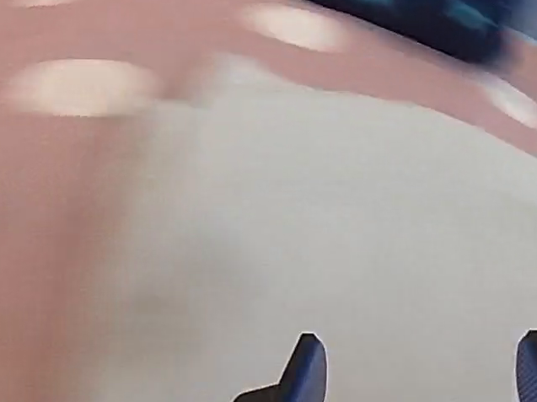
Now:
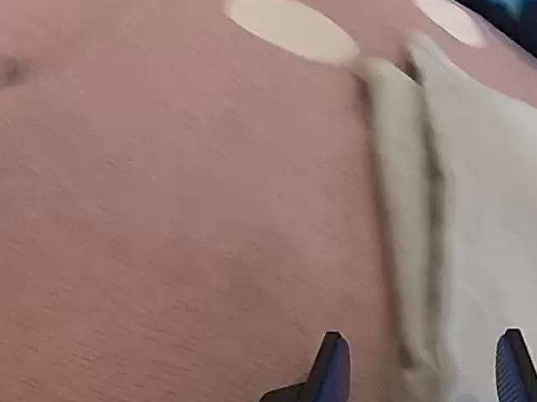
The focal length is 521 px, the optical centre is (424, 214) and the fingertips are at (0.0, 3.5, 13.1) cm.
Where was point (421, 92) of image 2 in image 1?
[195, 120]
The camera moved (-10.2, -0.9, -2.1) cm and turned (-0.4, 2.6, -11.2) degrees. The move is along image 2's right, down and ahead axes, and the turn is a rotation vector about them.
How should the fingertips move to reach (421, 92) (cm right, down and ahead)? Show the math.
Same point in image 1: (195, 120)
Lens distortion: significant, but it mostly cancels in the depth
Corrected for the turn = (195, 120) rotated by (0.4, -2.6, 11.2) degrees = (190, 68)
Parallax in x = 190 - 421 = -231 px
Pixels from centre = 190 - 424 = -234 px
Depth = (focal length * move right - pixels from centre * move ahead) / parallax = (521 * (-10.2) - (-234) * (-2.1)) / (-231) = (-5314.2 - 491.4) / (-231) = -5805.6 / (-231) = 25.1 cm
Right of the camera = (x - centre x) * depth / focal length = (421 - 424) * 25.1 / 521 = -0.1 cm
Down from the camera = (y - centre y) * depth / focal length = (92 - 214) * 25.1 / 521 = -5.9 cm
From the fingertips = (right, down, depth) - fingertips = (-0.1, -5.9, 25.1) - (0.0, 3.5, 13.1) = (-0.1, -9.4, 12.0) cm
Between the fingers? no
